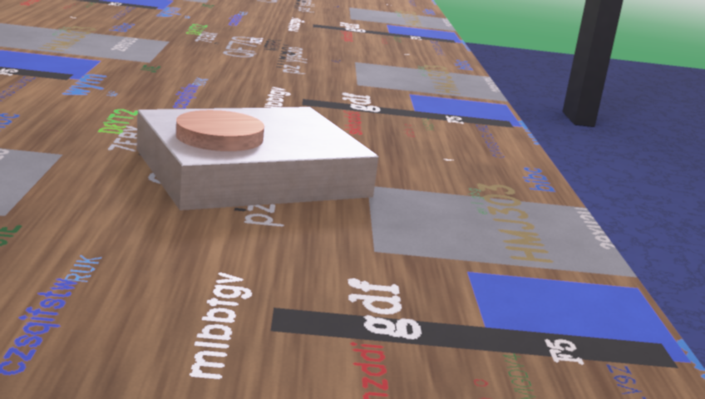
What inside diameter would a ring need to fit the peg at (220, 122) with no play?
About 0.038 metres.
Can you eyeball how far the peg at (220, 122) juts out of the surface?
About 0.007 metres.
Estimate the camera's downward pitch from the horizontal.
About 21 degrees.
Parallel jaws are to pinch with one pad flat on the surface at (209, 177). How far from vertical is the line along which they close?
About 90 degrees.
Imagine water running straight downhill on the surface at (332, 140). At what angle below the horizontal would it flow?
About 0 degrees.
